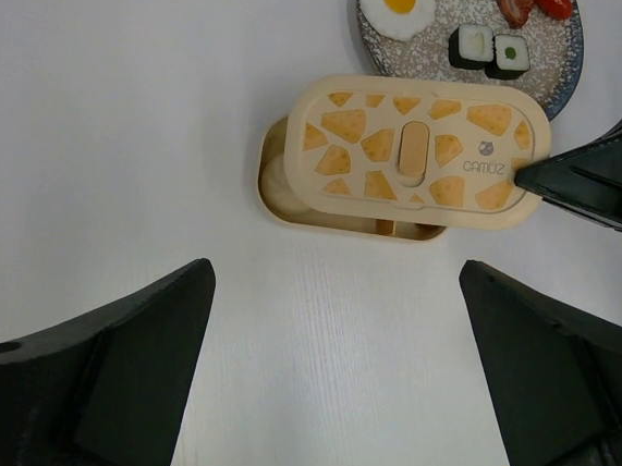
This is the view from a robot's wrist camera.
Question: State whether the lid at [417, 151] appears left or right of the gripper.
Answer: Right!

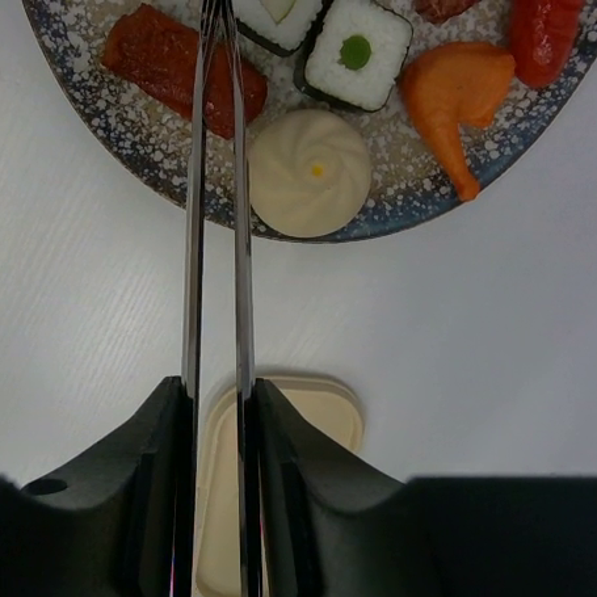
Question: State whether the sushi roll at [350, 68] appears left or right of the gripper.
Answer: Right!

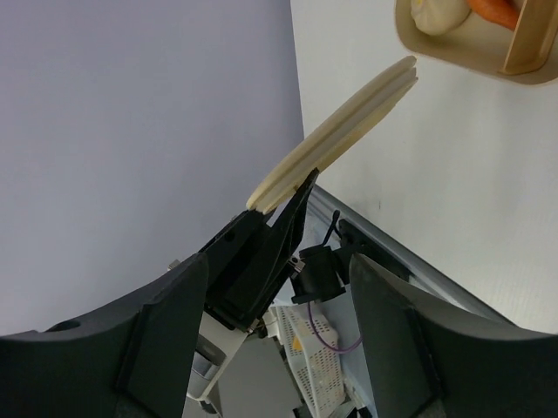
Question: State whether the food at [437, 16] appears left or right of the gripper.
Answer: Right!

